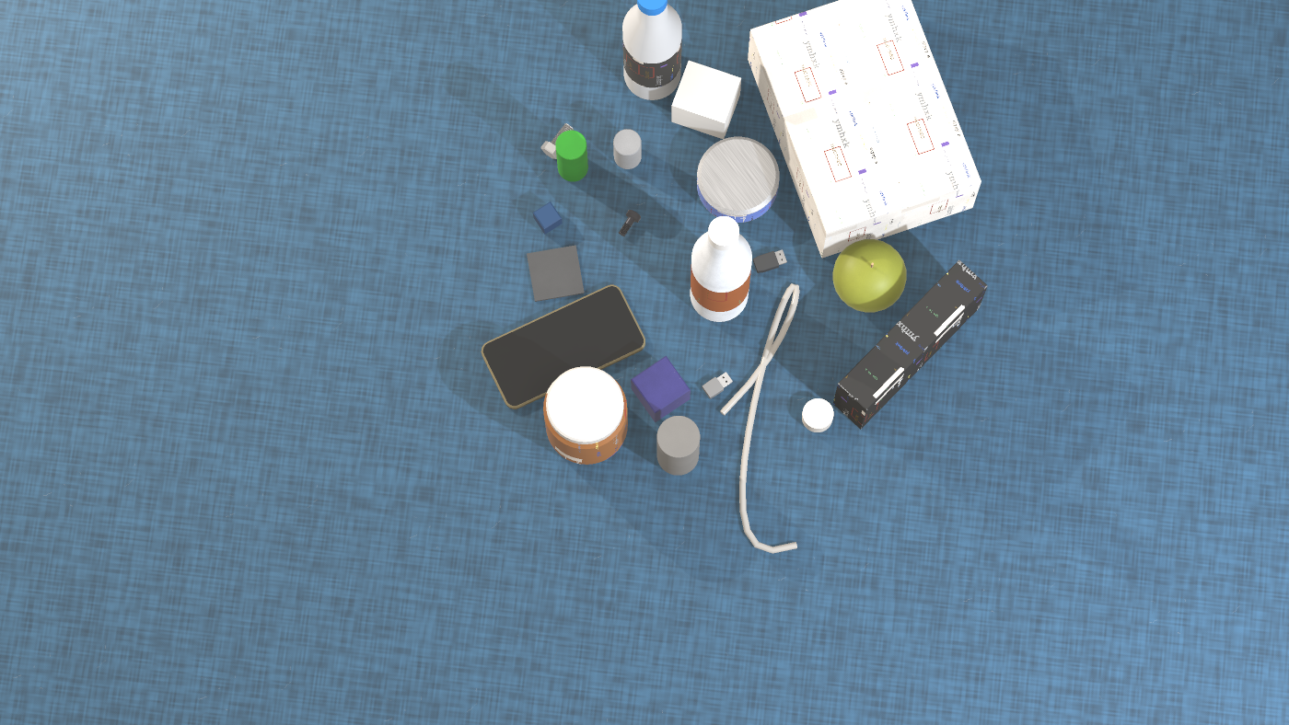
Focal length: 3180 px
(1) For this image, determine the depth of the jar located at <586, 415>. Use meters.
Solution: 3.15 m
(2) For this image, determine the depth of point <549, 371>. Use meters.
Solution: 3.25 m
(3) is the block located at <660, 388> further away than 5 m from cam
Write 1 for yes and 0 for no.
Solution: 0
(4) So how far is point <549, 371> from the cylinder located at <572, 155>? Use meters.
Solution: 0.22 m
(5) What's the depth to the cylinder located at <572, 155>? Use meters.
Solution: 3.23 m
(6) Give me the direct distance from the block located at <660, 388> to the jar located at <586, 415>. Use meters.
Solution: 0.10 m
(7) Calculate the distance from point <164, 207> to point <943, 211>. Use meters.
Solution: 0.81 m
